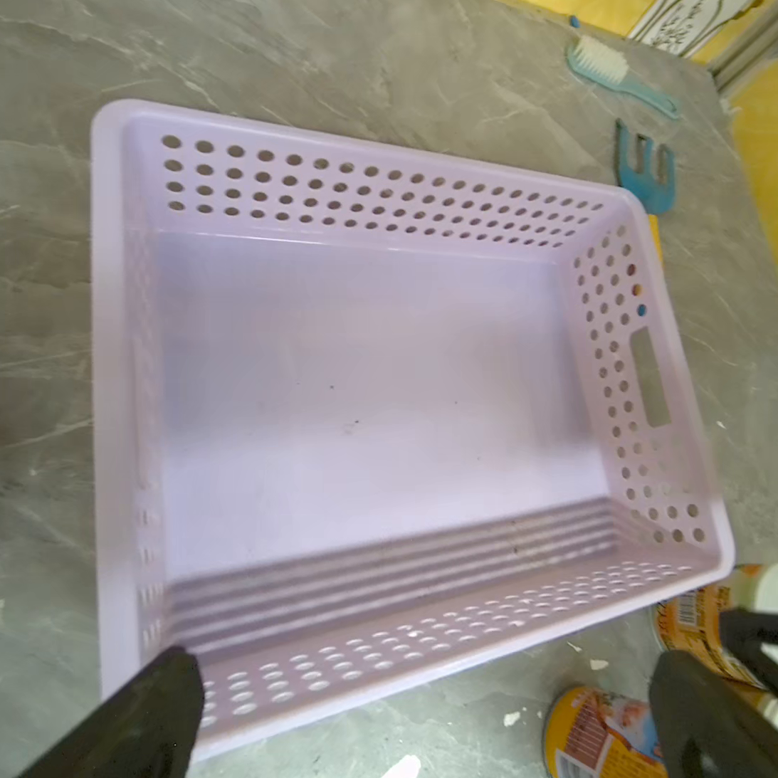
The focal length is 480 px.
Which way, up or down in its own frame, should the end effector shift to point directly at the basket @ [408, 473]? down
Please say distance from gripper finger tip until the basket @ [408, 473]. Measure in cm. 21.8 centimetres
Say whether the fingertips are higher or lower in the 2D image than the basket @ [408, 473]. lower
